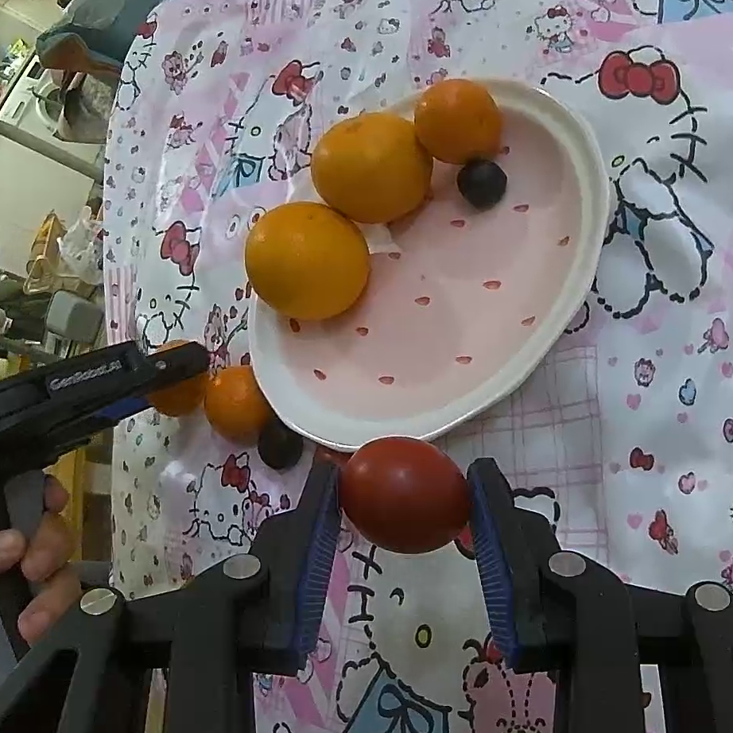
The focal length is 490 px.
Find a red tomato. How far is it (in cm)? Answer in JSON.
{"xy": [405, 494], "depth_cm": 11.0}
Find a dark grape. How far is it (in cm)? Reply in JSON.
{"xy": [279, 446], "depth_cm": 24.5}
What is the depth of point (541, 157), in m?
0.207
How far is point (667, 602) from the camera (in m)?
0.069
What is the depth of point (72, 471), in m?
1.225
